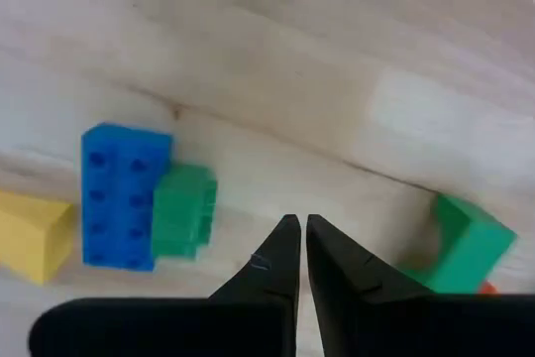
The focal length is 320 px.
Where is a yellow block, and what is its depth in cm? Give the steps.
Pixel: (18, 226)
Edges: (8, 267), (21, 194)
Span in the image = √((21 - 8)² + (267 - 194)²) = 74 px
True span ≈ 3.4 cm
Distance = focal length · true span / span in the image = 320 · 3.4 / 74 = 14.7 cm
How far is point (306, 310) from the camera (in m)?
0.203
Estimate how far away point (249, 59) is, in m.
0.138
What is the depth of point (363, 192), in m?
0.171
